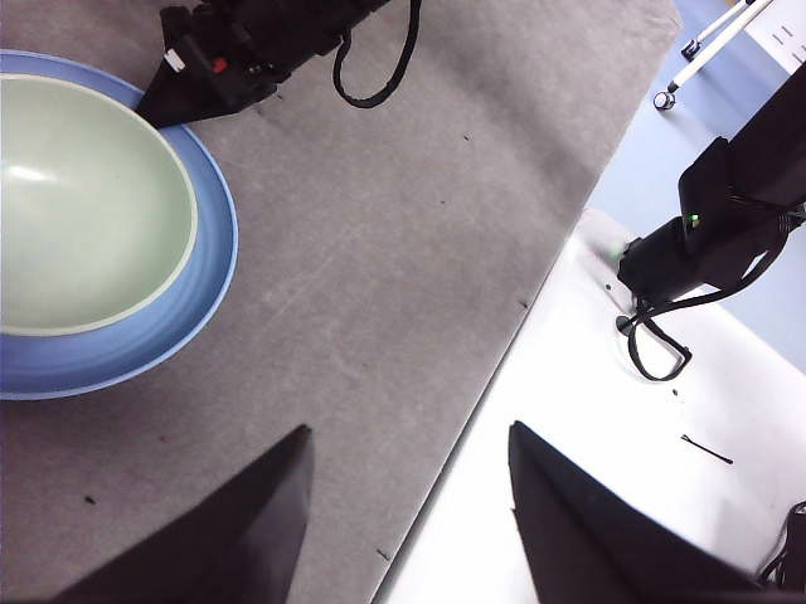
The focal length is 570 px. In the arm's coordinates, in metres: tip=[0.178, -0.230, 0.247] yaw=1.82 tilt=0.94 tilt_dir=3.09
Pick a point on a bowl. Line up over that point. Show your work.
Bowl: pixel (76, 201)
Spot straight below the gripper: (257, 555)
Gap right in the image ≈ -0.130 m
Gap up in the image ≈ 0.182 m
Image right, in the arm's axes = (cos(yaw), sin(yaw)) = (cos(1.82), sin(1.82)) = (-0.247, 0.969)
Image up, in the arm's axes = (-sin(yaw), cos(yaw)) = (-0.969, -0.247)
Move = gap right × image right + gap up × image up = -0.130 × (-0.247, 0.969) + 0.182 × (-0.969, -0.247) = (-0.144, -0.171) m
Target = tip + move = (0.178, -0.230) + (-0.144, -0.171) = (0.034, -0.401) m
Distance to move = √((-0.144)² + (-0.171)²) = 0.224 m
Already lined up (within 0.02 m)? 0.224 ≥ 0.02, so no
